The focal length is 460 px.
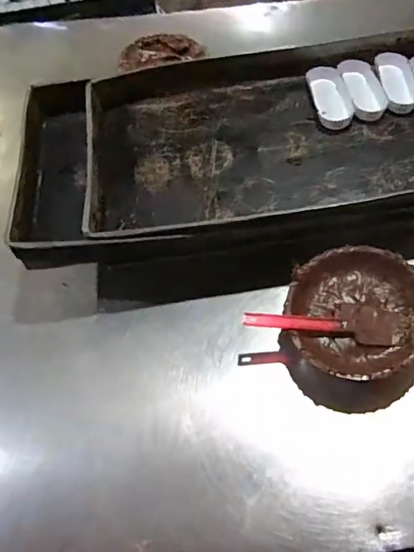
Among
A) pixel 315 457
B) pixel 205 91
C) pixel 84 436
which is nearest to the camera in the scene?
pixel 315 457

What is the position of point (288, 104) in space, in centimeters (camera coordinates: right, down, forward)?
(15.5, -32.0, 83.1)

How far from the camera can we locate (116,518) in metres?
0.615

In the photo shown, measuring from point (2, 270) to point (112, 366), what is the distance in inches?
11.13

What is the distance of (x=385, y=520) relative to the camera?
1.805 feet

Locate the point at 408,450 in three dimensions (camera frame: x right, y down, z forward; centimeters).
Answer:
(26.8, 23.0, 58.3)

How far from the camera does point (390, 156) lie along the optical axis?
732 millimetres

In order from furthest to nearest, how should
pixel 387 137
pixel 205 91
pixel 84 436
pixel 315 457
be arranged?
pixel 205 91 > pixel 387 137 > pixel 84 436 > pixel 315 457

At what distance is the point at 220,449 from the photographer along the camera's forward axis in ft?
2.057

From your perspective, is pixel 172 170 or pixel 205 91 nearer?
pixel 172 170

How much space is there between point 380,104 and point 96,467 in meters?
0.723

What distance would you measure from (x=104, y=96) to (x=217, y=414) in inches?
23.65

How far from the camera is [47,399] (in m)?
0.710

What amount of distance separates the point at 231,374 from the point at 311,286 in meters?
0.172

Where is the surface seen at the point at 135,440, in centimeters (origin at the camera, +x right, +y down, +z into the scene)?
(-8.5, 21.7, 65.8)

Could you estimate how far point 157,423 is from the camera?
66.3cm

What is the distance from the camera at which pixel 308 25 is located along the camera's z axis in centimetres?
117.7

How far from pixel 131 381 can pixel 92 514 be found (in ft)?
0.545

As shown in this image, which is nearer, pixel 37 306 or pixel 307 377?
pixel 307 377

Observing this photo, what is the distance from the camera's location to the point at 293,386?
651 mm

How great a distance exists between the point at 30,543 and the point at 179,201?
49.1 cm

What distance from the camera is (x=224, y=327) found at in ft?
2.337

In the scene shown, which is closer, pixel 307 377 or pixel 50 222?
pixel 307 377
